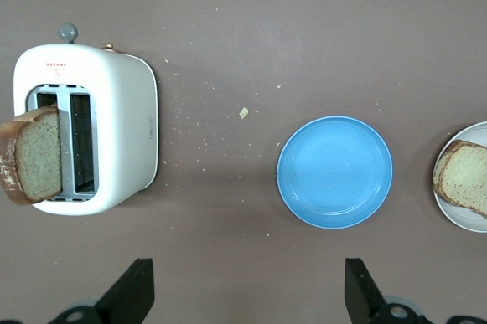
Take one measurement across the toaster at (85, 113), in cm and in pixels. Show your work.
Real span ≈ 21.5 cm
Edges: (83, 45), (89, 214)
Apparent span = sqrt((89 - 83)^2 + (214 - 45)^2) = 169 px
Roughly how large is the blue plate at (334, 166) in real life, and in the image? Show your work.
Real span ≈ 19.7 cm
Edges: (277, 172), (391, 172)
Apparent span = 391 - 277 = 114 px
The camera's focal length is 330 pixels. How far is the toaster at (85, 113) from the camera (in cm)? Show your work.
Depth = focal length * real span / apparent span = 330 * 21.5 / 169 = 42.0 cm
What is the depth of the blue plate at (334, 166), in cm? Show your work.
Depth = focal length * real span / apparent span = 330 * 19.7 / 114 = 57.0 cm
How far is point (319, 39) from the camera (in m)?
0.548
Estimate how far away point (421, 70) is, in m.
0.556
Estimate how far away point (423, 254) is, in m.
0.600
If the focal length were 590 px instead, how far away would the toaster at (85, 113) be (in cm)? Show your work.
Depth = focal length * real span / apparent span = 590 * 21.5 / 169 = 75.1 cm
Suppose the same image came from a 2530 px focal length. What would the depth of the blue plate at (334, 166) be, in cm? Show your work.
Depth = focal length * real span / apparent span = 2530 * 19.7 / 114 = 437.2 cm
